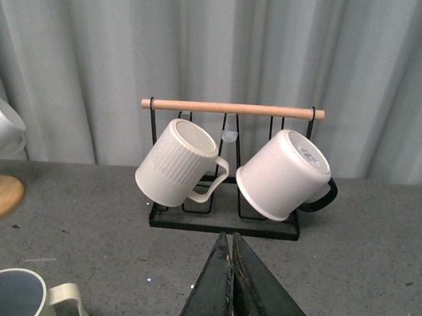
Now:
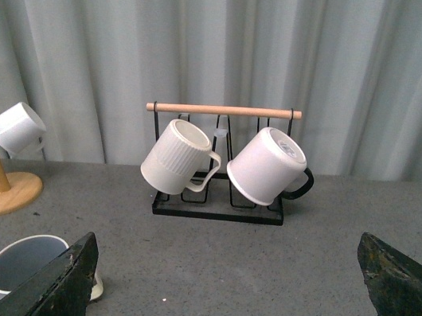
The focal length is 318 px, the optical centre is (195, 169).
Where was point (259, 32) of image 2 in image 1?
[273, 15]
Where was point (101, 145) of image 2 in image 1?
[91, 143]
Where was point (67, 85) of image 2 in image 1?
[49, 76]
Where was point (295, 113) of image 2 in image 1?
[317, 112]
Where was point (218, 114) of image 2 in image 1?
[225, 112]
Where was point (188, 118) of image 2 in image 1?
[190, 117]
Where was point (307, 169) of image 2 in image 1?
[331, 180]
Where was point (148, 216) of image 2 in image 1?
[144, 229]
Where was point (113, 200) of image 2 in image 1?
[104, 209]
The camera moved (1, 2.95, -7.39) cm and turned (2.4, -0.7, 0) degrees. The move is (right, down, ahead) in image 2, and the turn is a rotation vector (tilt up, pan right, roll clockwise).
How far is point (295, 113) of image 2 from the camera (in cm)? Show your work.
Match in image 1: (317, 112)
Lens distortion: small
With the camera's turn undone = (317, 112) rotated by (-2.4, 0.7, 0) degrees = (321, 125)
Disparity in x = 321 − 295 = 26 px
Pixels from centre = 321 − 195 = 126 px
Depth = (focal length × move right − pixels from centre × move ahead) ÷ disparity = (318 × 1 − 126 × (-7.39)) ÷ 26 = (318 − (-931.14)) ÷ 26 = 1249.14 ÷ 26 = 48.0 cm
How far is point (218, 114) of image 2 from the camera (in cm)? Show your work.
Match in image 1: (225, 112)
Lens distortion: small
With the camera's turn undone = (225, 112) rotated by (-2.4, 0.7, 0) degrees = (229, 126)
Disparity in y = 126 − 114 = 12 px
Pixels from centre = 126 − 169 = -43 px
Depth = (focal length × move down − pixels from centre × move ahead) ÷ disparity = (318 × 2.95 − (-43) × (-7.39)) ÷ 12 = (938.1 − 317.77) ÷ 12 = 620.33 ÷ 12 = 51.7 cm
